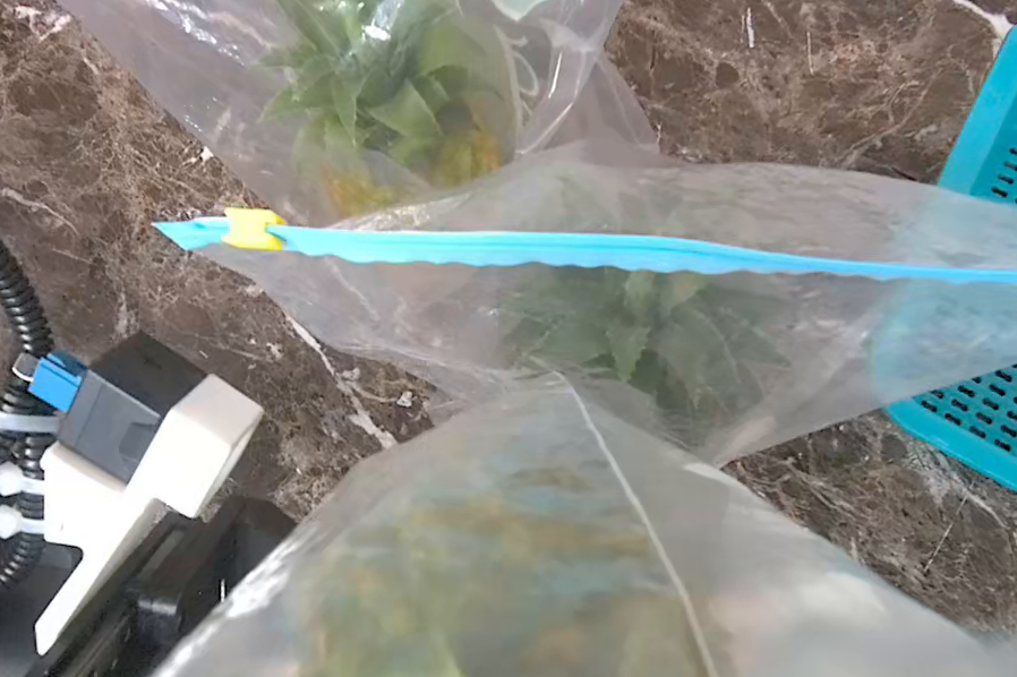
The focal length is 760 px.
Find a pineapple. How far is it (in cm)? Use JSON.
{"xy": [400, 73], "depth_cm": 31.9}
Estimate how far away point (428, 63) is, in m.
0.320
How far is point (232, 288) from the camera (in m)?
0.510
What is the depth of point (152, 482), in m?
0.221
